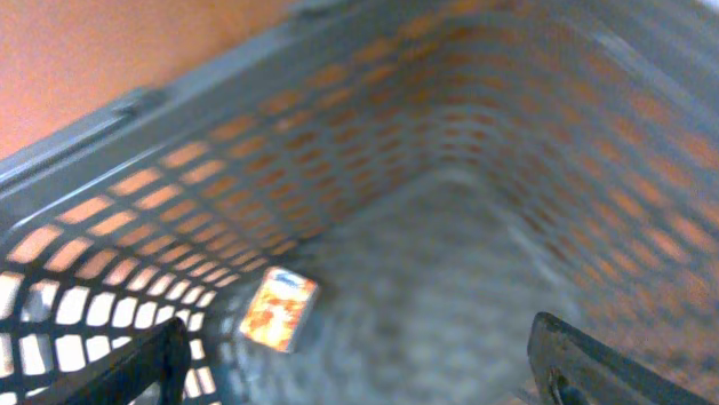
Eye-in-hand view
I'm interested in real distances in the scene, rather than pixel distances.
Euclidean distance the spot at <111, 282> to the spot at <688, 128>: 0.397 metres.
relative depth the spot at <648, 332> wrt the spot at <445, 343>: -0.091 metres.
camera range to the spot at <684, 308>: 0.241 metres.
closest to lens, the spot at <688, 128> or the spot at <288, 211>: The spot at <688, 128>.
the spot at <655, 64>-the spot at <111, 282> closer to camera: The spot at <655, 64>.
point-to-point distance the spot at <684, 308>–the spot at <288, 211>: 0.311 metres.
